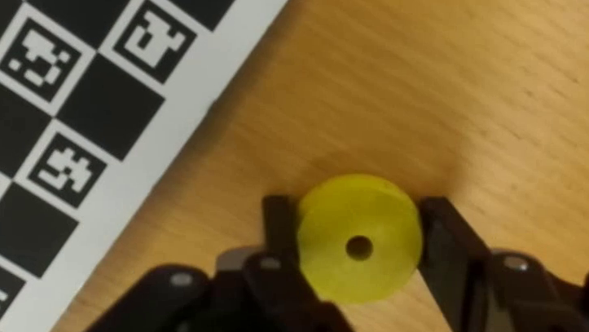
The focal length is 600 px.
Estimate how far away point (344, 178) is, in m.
0.16
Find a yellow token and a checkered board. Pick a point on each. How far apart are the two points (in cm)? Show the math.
Yellow token: pixel (357, 212), depth ≈ 15.8 cm
Checkered board: pixel (2, 12), depth ≈ 14.1 cm
Offset across the image ≈ 9.9 cm
Depth offset = 15.8 - 14.1 = 1.7 cm
Total distance = √(offset across the image² + depth offset²) = √(9.9² + 1.7²) = 10.0 cm
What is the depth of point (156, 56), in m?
0.15
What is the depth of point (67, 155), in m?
0.15
